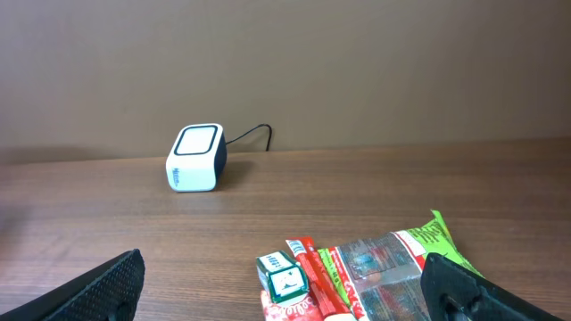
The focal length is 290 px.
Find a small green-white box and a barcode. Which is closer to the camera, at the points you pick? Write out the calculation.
Small green-white box: pixel (282, 275), depth ≈ 27.4 cm
Barcode: pixel (296, 246), depth ≈ 33.0 cm
Depths: 27.4 < 33.0
Closer: small green-white box
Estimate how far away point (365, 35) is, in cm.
51.9
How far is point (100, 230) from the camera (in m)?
0.442
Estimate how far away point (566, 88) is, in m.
0.523
